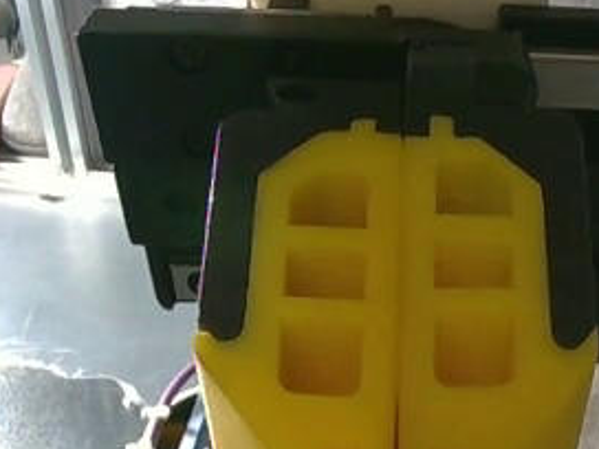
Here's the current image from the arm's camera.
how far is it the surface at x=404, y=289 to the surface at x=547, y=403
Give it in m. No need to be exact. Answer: 0.02
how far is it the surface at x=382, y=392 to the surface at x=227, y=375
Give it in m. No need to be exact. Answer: 0.02
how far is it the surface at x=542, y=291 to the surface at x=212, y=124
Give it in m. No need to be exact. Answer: 0.07
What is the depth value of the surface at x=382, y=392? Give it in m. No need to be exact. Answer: 0.10
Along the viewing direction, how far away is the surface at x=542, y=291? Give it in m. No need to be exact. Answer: 0.11
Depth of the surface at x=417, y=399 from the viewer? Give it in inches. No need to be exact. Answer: 4
